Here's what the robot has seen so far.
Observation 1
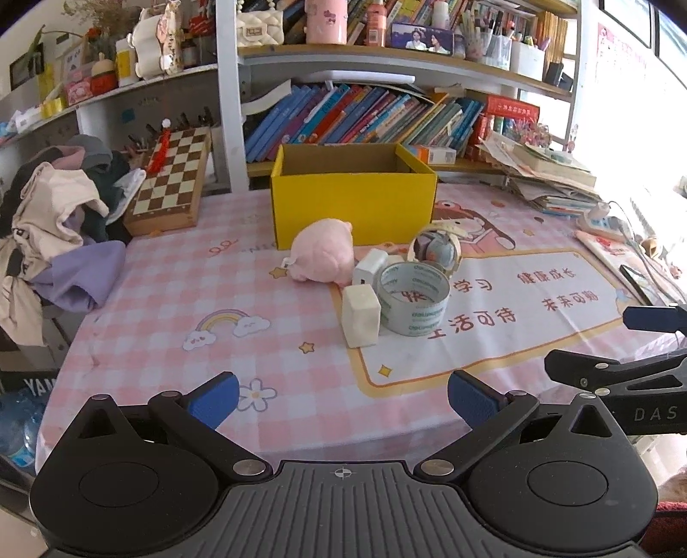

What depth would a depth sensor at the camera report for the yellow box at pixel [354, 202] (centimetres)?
44.5 centimetres from the camera.
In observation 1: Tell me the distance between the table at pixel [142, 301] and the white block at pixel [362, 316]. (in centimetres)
Just about 30.8 centimetres.
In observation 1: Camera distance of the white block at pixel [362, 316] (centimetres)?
It's about 30.9 centimetres away.
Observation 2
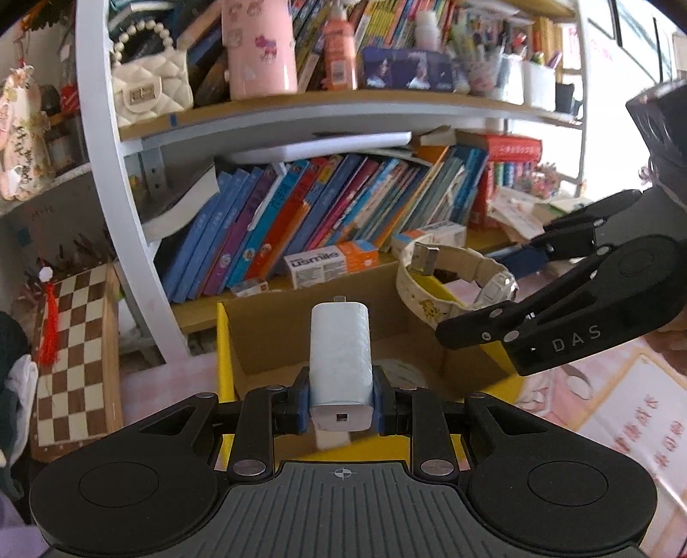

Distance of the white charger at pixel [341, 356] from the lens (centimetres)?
12.6 centimetres, roughly.
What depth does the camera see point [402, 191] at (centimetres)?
Approximately 55.2 centimetres.
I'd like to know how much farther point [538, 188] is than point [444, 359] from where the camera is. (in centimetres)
About 26.5 centimetres.
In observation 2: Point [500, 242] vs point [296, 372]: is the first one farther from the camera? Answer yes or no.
yes
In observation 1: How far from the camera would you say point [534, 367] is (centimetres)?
Its depth is about 30.8 centimetres.
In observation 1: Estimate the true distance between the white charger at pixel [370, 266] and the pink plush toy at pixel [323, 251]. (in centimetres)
Roughly 5.8 centimetres in a straight line.
